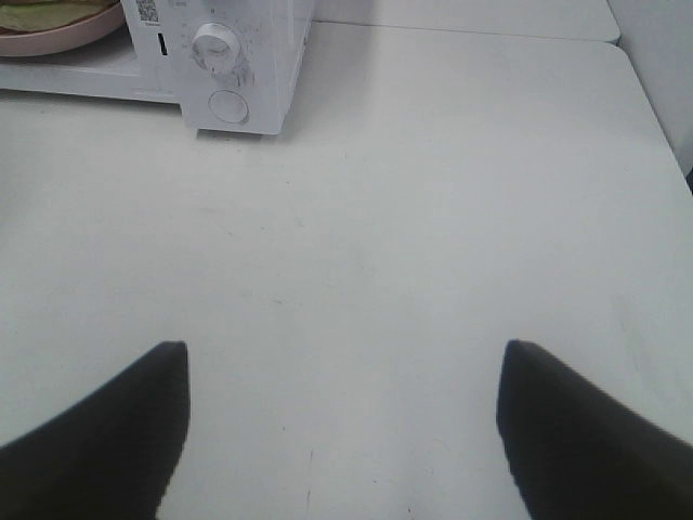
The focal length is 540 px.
Query: If the robot was trying to centre the round button at pixel (227, 105), did its aim overshoot to the right?
Result: Yes
Query: To place a caption next to the round button at pixel (227, 105) inside the gap between the round button at pixel (227, 105) and the gripper, should it sit to the right or left of the round button at pixel (227, 105)?
Result: Right
Query: If you were moving the white microwave at pixel (222, 59) instead, would you move it left or right, as the camera sees it, to put it dead centre?
Result: Right
